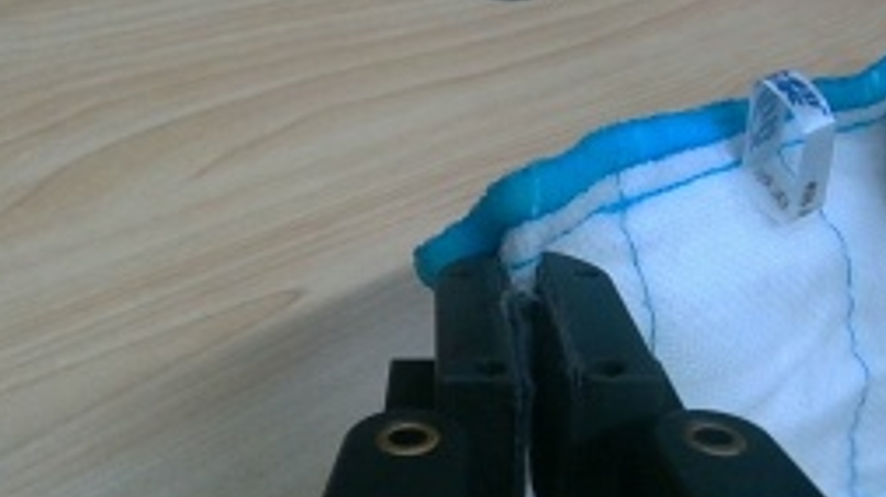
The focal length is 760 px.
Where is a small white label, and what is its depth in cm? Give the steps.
Position in the image: (793, 124)
Edges: (780, 218), (798, 76)
Span in pixels = sqrt((798 - 780)**2 + (218 - 76)**2) = 143 px
Physical span ~ 2.1 cm
Depth = focal length * physical span / span in pixels = 760 * 2.1 / 143 = 11.2 cm
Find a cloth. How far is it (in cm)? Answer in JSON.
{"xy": [856, 323], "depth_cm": 13.2}
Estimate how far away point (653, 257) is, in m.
0.100
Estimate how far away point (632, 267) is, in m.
0.099
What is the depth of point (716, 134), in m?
0.109
